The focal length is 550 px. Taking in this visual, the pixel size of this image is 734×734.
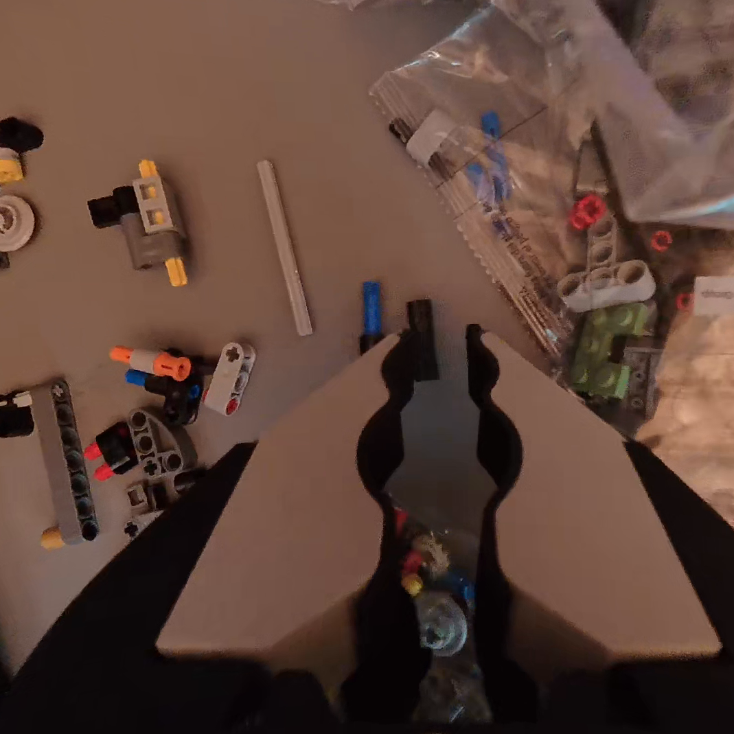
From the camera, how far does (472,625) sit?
156 millimetres

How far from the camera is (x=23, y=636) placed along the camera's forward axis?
0.211 m

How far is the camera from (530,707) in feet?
0.469

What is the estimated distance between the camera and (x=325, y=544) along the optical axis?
76 mm

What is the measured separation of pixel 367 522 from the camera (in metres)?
0.079

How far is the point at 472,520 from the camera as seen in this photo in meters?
0.163

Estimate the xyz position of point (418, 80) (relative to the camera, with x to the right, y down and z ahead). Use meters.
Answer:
(0.017, -0.082, 0.163)

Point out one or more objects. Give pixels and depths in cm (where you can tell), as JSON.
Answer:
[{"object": "grey axle", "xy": [283, 245], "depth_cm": 17.8}, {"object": "grey beam", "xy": [67, 456], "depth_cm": 20.1}, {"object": "short black pin", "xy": [422, 342]}, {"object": "blue pin", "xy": [371, 306], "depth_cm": 16.8}]

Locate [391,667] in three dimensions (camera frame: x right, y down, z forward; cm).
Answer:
(0.9, 8.9, 15.9)

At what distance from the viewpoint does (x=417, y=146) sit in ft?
0.540

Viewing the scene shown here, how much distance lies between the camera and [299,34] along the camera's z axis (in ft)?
0.591
